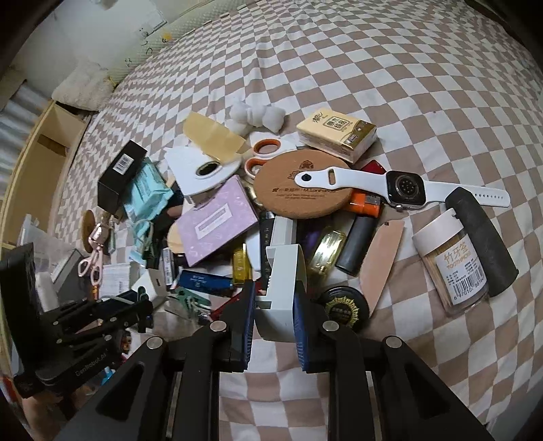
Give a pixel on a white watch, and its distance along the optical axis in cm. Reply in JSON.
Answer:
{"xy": [404, 187], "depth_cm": 17.0}

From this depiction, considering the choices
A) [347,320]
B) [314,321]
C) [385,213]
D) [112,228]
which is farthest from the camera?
[112,228]

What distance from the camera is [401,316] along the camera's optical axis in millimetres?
152

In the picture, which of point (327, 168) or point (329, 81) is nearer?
point (327, 168)

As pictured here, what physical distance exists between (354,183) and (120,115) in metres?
0.774

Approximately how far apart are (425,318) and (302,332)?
148 mm

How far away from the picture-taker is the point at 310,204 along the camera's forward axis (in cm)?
17.7

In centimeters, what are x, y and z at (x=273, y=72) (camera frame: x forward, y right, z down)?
(28.4, 0.0, -27.9)

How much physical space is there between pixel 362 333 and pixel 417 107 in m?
0.276

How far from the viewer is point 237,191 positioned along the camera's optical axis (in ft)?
0.698

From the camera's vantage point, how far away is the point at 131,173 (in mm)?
267

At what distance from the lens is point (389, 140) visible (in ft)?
0.636

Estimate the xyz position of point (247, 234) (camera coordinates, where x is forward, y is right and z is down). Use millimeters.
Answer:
(212, -27, 1)

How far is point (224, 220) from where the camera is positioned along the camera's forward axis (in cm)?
21.1

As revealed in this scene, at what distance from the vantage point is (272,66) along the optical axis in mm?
289

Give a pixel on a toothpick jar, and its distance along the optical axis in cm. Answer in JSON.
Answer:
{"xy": [451, 265], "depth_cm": 11.4}

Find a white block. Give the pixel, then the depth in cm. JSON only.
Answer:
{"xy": [282, 288], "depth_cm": 11.4}

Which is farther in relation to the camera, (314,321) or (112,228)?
(112,228)

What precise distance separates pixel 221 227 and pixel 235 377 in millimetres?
166

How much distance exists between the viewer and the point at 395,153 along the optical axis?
0.618 ft

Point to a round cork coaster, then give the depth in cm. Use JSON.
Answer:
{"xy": [283, 195], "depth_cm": 19.1}
